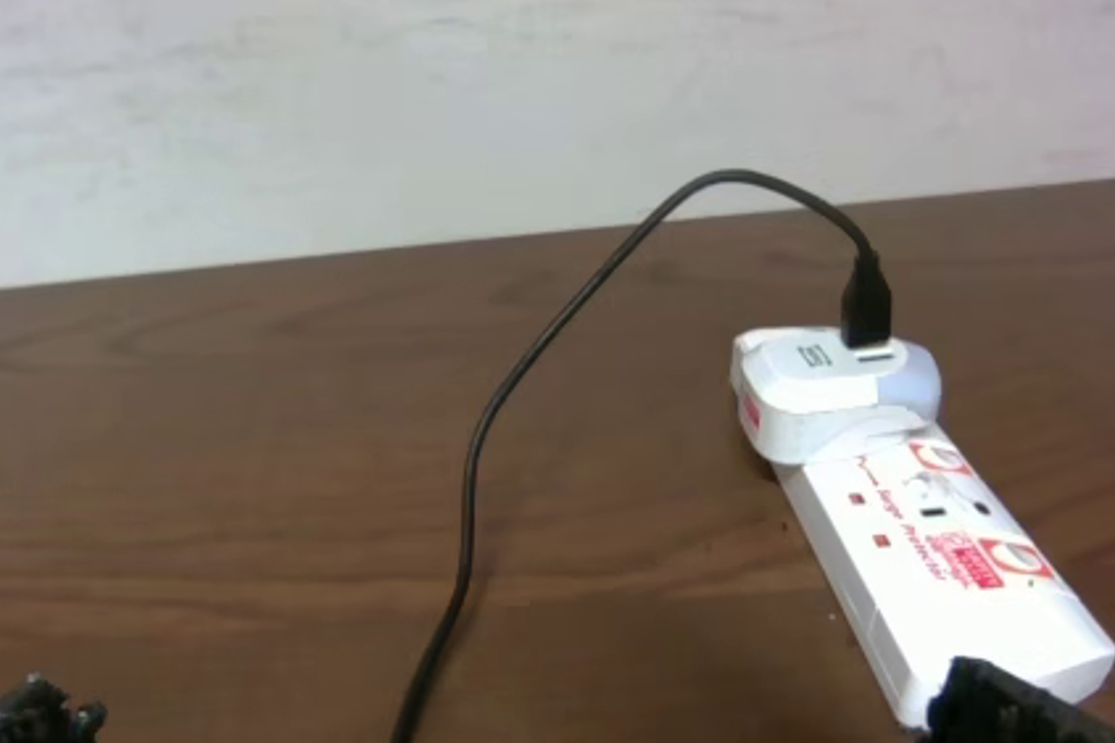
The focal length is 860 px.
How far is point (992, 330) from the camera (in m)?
0.44
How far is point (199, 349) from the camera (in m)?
0.51
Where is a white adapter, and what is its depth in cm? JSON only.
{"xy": [952, 591], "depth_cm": 26.5}
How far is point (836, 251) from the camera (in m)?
0.53
